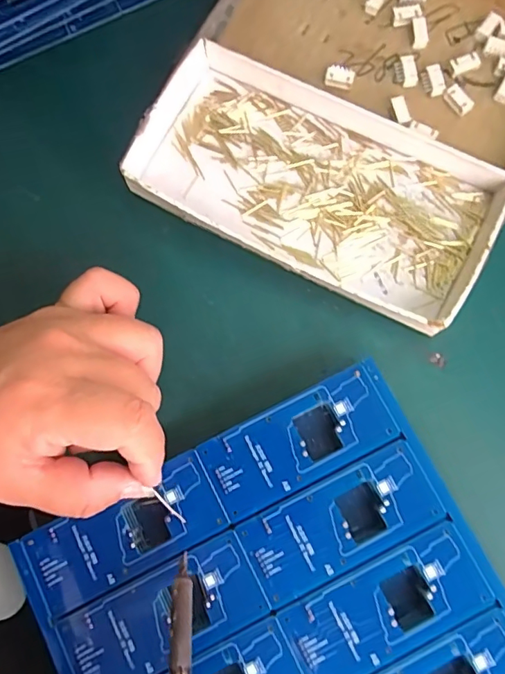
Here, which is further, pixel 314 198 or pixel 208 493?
pixel 314 198

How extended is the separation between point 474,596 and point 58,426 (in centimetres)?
19.5

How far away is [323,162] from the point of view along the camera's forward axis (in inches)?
11.21

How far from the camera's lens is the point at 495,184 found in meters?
0.270

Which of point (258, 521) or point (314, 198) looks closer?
point (258, 521)

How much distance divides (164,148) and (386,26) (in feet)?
0.490

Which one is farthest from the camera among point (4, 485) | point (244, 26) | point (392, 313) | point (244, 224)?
point (244, 26)

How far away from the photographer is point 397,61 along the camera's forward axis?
292 millimetres

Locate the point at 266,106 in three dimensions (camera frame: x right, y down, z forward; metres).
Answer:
(0.008, -0.134, 0.294)

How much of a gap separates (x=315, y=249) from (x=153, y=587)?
0.189 metres

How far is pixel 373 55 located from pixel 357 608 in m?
0.297

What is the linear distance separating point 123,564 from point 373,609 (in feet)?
0.379

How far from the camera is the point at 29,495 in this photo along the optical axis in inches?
7.66

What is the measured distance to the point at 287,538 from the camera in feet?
0.744

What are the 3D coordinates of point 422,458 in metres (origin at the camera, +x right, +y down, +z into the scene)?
(0.081, 0.058, 0.234)

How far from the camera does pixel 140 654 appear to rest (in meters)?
0.217

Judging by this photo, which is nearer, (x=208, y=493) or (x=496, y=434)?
(x=208, y=493)

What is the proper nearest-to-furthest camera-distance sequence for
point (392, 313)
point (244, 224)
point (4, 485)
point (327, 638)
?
point (4, 485)
point (327, 638)
point (392, 313)
point (244, 224)

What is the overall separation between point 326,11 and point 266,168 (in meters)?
0.106

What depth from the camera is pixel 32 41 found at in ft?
0.999

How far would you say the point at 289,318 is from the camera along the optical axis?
0.270 m

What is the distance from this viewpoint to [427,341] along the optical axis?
0.867ft

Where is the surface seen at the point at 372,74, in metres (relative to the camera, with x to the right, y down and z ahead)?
(0.069, -0.151, 0.294)
